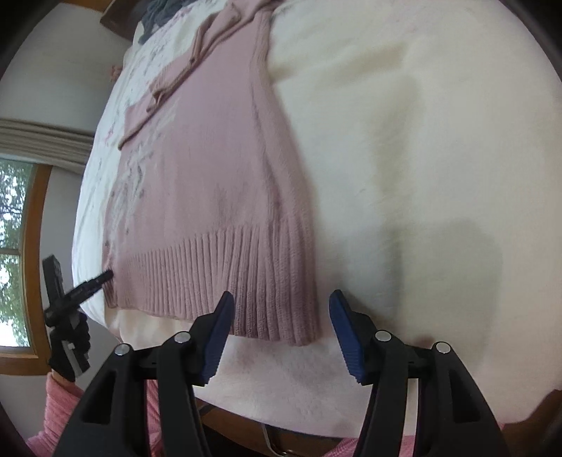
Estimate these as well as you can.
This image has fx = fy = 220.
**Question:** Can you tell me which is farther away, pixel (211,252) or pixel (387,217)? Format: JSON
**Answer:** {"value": "pixel (211,252)"}

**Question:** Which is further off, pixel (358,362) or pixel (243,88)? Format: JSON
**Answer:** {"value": "pixel (243,88)"}

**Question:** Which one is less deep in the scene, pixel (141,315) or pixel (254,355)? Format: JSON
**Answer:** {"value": "pixel (254,355)"}

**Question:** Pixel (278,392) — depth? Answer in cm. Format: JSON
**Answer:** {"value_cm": 13.4}

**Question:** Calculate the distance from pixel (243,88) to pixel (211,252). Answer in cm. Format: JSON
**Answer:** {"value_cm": 15.2}

